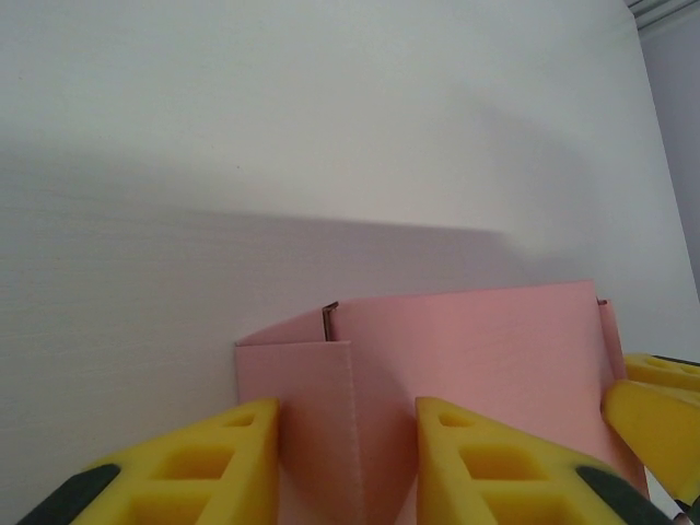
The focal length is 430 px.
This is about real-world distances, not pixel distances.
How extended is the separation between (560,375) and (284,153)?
0.121 m

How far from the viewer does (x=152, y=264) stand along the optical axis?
0.105 m

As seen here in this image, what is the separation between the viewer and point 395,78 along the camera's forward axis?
0.185 m

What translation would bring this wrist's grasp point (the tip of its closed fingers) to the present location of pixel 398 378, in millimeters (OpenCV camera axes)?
(10, -9, 0)

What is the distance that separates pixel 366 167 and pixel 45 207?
105 mm

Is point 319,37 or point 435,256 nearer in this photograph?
point 319,37

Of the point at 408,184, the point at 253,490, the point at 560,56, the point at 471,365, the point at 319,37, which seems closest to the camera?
the point at 253,490

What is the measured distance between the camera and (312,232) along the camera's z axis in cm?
14.0

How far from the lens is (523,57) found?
0.951 ft

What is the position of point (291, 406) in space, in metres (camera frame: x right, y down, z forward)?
(-0.012, 0.031, 0.091)

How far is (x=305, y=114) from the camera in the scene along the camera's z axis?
5.78 inches

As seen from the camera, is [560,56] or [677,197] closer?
[560,56]

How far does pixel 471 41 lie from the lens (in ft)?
0.791

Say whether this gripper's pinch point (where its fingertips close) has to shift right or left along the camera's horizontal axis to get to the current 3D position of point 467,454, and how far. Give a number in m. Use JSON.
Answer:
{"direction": "right", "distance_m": 0.018}

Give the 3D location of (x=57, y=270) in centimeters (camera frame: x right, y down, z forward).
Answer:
(-6.2, 0.2, 9.1)

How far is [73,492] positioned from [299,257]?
0.286ft

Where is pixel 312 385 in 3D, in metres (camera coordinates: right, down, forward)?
(-0.007, 0.025, 0.088)

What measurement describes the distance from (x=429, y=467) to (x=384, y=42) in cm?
17.3

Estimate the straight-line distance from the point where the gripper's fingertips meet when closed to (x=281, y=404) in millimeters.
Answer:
16

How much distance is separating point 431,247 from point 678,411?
105mm

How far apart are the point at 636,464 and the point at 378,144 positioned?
16.7cm

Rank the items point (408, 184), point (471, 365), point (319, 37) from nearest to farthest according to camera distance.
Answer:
1. point (471, 365)
2. point (319, 37)
3. point (408, 184)

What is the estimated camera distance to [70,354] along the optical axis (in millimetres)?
90

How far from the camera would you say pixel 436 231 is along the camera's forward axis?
0.615 feet

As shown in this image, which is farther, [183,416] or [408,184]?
[408,184]

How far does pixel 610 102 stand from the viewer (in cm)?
42.7

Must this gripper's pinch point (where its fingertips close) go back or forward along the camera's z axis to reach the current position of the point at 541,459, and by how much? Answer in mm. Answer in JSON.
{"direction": "back", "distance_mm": 27}
